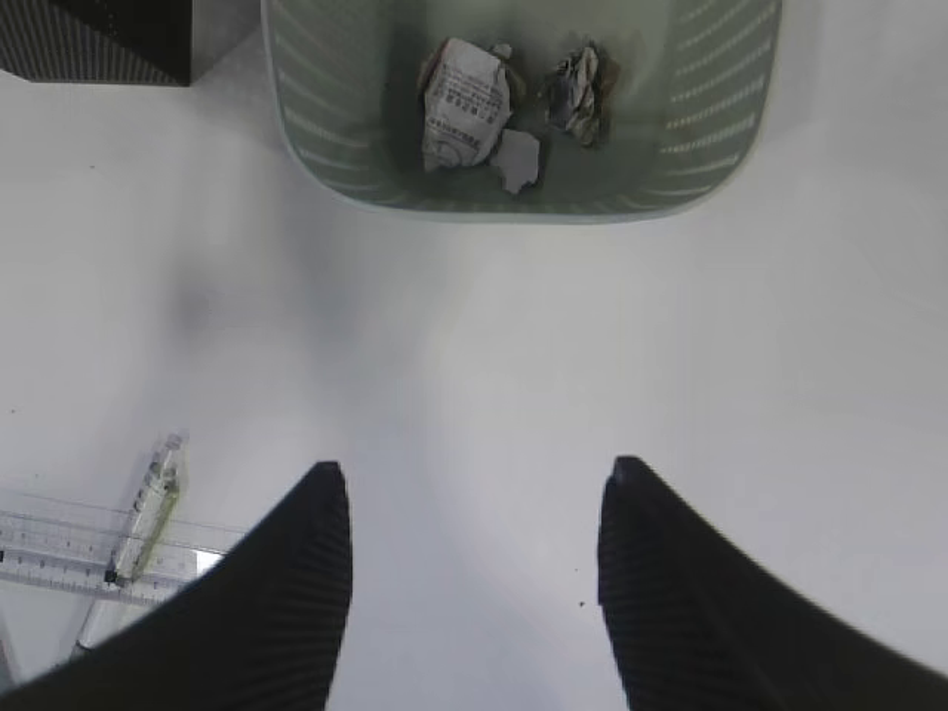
(1) From the gripper's perspective, how far above or below its aim is the green basket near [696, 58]?
Solution: up 5.1 cm
(2) Looking down the gripper's axis, how far ahead of the tips is the green basket?
Solution: 19.8 cm
(3) Lateral offset direction of the green basket relative to the TCP: left or right?
Solution: right
